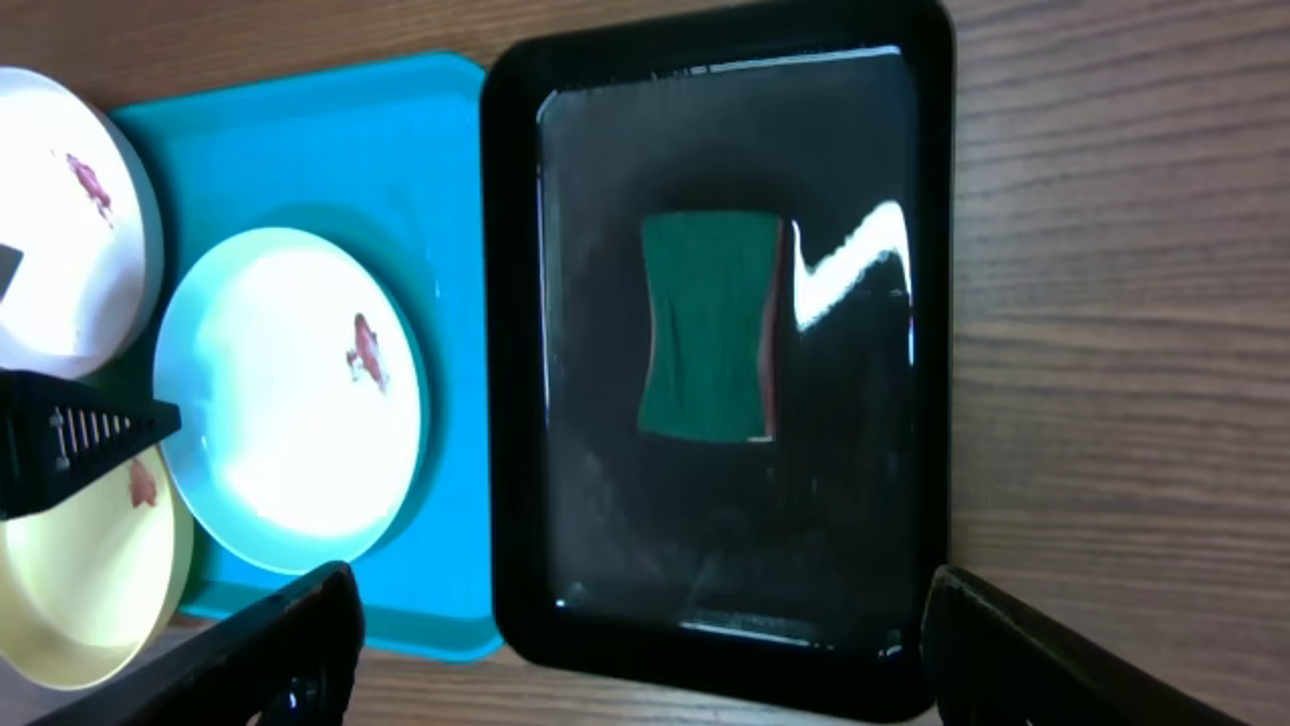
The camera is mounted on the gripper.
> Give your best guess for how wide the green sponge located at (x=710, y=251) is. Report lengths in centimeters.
about 4.9 cm
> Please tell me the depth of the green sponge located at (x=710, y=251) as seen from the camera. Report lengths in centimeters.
about 26.3 cm
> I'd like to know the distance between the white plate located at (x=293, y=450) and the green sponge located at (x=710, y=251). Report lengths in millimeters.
about 269 mm
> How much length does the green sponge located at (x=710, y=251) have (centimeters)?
about 9.2 cm
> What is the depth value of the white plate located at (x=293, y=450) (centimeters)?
about 37.2 cm
